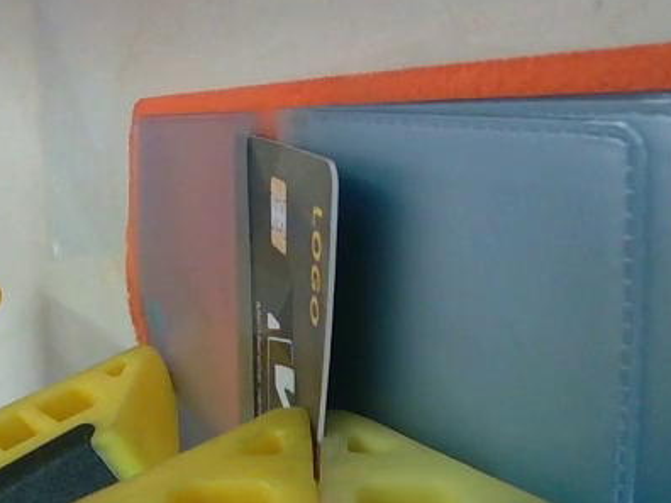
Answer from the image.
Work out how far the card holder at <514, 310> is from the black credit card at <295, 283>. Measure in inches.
Approx. 1.3 inches
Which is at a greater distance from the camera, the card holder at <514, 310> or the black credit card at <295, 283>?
The black credit card
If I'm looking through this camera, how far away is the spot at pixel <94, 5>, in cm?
Approx. 17.0 centimeters
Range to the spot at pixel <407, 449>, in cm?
Approx. 8.1 centimeters
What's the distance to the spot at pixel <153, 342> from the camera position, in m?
Approx. 0.158 meters
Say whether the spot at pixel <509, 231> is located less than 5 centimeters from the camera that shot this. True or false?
False
